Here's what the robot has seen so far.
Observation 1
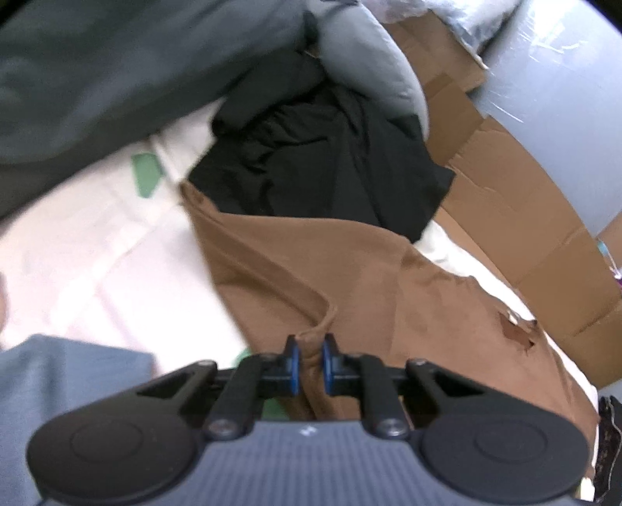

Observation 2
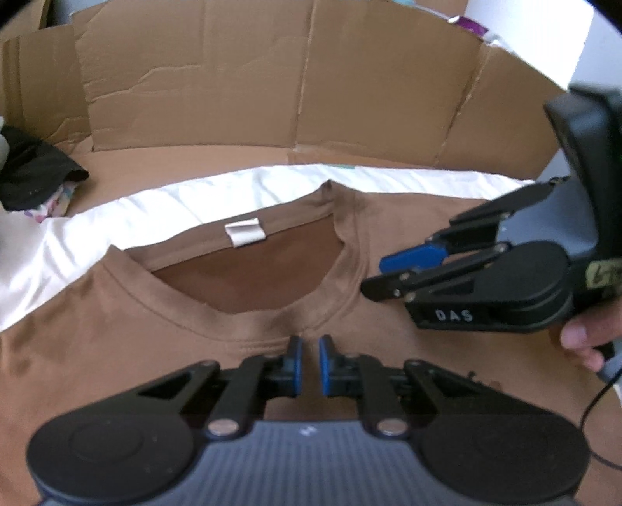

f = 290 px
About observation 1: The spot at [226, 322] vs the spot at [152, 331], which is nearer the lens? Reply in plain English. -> I'd say the spot at [152, 331].
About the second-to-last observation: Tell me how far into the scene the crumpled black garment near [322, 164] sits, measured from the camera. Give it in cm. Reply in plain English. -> About 24.8 centimetres from the camera.
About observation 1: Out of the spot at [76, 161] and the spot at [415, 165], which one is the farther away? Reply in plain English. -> Looks like the spot at [415, 165].
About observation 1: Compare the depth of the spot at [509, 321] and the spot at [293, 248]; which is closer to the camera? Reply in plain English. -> the spot at [293, 248]
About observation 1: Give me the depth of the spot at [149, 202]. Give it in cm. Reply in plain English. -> Estimated at 20.0 centimetres.
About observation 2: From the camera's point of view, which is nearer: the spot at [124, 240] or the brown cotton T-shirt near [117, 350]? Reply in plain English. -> The nearer one is the brown cotton T-shirt near [117, 350].
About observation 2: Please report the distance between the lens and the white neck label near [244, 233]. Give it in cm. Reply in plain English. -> Close to 20.5 centimetres.
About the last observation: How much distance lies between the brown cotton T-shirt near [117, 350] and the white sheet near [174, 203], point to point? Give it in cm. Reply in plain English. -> Around 13.2 centimetres, point to point.
